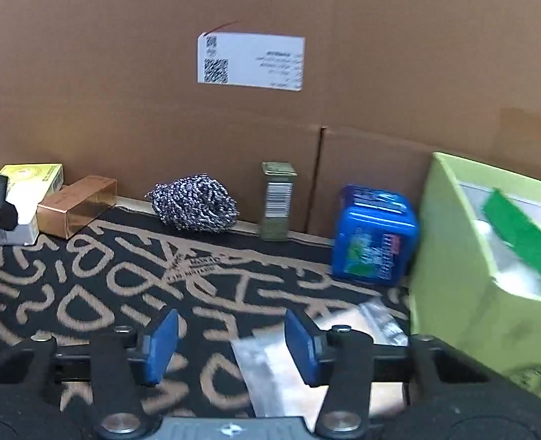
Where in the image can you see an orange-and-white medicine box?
I can't spot any orange-and-white medicine box.

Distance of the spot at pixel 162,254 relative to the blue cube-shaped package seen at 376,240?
roughly 0.152m

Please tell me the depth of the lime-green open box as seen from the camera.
roughly 0.138m

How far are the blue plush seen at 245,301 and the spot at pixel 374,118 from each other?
This photo doesn't show any blue plush.

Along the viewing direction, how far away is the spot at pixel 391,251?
roughly 0.253m

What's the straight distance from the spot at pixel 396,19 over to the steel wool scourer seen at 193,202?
roughly 0.206m

